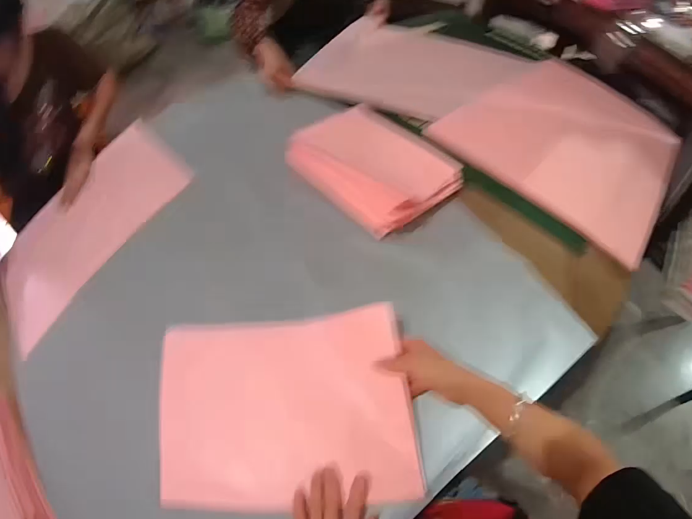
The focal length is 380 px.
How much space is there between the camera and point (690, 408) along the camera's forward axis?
85.8 centimetres

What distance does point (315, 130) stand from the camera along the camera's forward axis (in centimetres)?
70.0

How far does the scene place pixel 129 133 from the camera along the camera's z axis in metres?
0.81

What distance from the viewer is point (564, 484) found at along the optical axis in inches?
12.06

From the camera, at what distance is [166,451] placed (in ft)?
1.43

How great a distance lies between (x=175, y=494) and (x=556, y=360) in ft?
1.92

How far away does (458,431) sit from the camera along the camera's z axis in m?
0.44

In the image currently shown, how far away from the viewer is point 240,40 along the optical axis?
0.90 meters

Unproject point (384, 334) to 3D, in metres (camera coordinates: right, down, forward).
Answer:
(0.048, 0.095, 0.472)

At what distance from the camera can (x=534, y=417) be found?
348mm

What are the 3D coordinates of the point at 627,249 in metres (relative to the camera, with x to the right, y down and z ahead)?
(0.532, -0.028, 0.584)

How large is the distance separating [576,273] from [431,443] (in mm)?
373

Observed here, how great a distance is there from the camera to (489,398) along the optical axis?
15.17 inches

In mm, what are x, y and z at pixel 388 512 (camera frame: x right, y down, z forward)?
(34, 304, 386)
